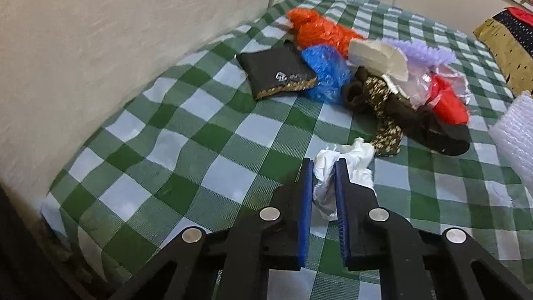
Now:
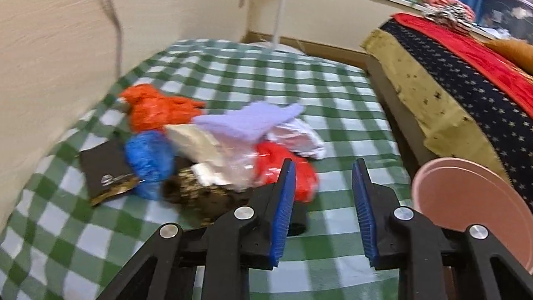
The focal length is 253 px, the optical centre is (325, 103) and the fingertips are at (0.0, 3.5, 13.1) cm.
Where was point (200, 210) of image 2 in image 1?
[382, 115]
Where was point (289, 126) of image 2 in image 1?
[449, 67]
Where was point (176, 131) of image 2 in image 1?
[366, 45]
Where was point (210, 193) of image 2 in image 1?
[395, 101]
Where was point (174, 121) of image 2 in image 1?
[345, 43]
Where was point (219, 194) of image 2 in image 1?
[403, 103]
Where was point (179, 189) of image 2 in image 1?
[368, 91]
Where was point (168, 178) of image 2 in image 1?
[349, 84]
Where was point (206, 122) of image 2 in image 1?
[394, 44]
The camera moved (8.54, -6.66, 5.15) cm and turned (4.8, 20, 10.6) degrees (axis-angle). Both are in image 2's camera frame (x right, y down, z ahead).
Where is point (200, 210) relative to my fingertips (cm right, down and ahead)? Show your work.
In image 1: (382, 115)
Lens distortion: too large to triangulate
Depth ~ 18.6 cm
Right of the camera ~ -10.8 cm
Down from the camera ~ 9.3 cm
Offset = (right, down, depth) - fingertips = (-10.8, 9.3, 18.6) - (0.0, 3.5, 13.1) = (-10.8, 5.8, 5.5) cm
Between the fingers? no
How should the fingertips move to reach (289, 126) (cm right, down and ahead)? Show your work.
In image 1: (449, 67)
Lens distortion: too large to triangulate
Depth ~ 30.0 cm
Right of the camera = (x - centre x) * depth / focal length = (289 - 325) * 30.0 / 253 = -4.3 cm
Down from the camera = (y - centre y) * depth / focal length = (126 - 103) * 30.0 / 253 = 2.7 cm
Offset = (right, down, depth) - fingertips = (-4.3, 2.7, 30.0) - (0.0, 3.5, 13.1) = (-4.3, -0.8, 16.9) cm
Between the fingers? no
